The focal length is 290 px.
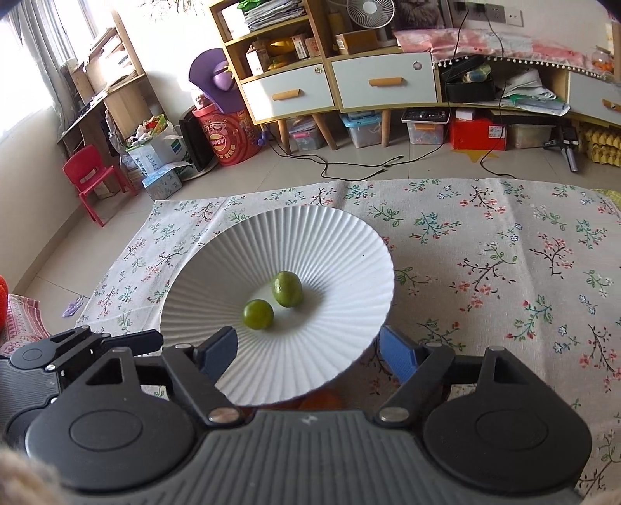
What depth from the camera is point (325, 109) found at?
3.343 ft

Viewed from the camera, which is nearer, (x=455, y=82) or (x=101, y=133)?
(x=455, y=82)

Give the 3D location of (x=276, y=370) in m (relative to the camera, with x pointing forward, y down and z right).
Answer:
(0.199, 0.077, -0.023)

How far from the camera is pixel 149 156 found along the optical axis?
1369 mm

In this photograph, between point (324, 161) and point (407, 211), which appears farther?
point (324, 161)

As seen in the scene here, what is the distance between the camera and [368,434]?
0.162ft

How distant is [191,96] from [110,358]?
174.0 centimetres

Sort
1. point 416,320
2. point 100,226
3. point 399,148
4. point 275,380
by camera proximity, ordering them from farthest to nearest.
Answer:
1. point 100,226
2. point 399,148
3. point 416,320
4. point 275,380

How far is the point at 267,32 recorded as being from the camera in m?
0.828

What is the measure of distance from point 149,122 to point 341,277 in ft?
5.428

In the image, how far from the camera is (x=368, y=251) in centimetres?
24.2

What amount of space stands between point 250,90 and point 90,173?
4.661 feet

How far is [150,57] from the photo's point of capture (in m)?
1.204

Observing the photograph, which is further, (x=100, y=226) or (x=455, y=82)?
(x=100, y=226)

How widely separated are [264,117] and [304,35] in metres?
0.408

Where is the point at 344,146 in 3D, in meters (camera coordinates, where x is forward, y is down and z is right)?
(1.179, -0.508, 0.160)

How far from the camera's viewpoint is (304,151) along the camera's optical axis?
48.74 inches

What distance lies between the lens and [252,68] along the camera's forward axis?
3.155ft

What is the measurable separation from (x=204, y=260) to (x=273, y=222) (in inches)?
3.33

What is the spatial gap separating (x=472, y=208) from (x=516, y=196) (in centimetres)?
6.3

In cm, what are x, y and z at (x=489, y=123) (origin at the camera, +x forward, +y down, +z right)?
(81.8, -51.8, 67.0)

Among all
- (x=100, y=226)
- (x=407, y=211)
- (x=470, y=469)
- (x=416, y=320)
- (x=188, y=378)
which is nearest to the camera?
(x=470, y=469)

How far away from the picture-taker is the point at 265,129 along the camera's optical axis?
1.230 m
